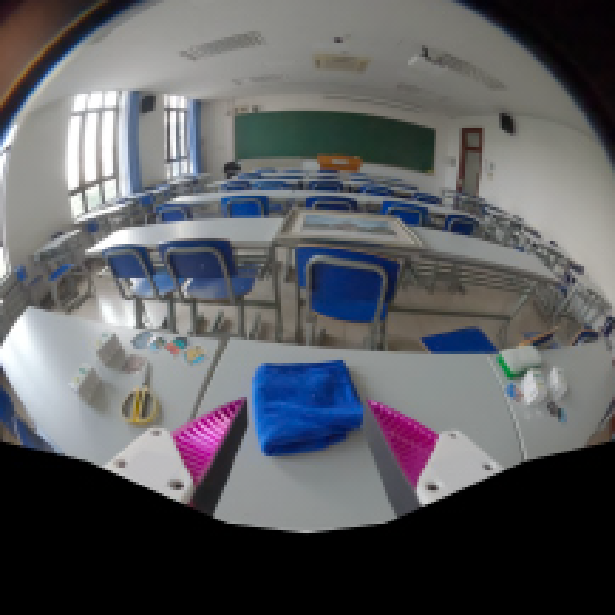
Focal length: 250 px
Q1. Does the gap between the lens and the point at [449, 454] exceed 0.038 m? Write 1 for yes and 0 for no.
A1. 1

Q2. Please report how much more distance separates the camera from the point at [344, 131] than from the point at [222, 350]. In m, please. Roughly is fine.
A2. by 4.9 m

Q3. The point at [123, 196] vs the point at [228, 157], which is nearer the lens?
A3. the point at [123, 196]

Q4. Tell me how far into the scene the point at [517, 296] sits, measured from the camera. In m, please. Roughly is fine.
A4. 2.3 m.

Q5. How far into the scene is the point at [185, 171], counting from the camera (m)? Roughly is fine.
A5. I'd estimate 5.5 m.

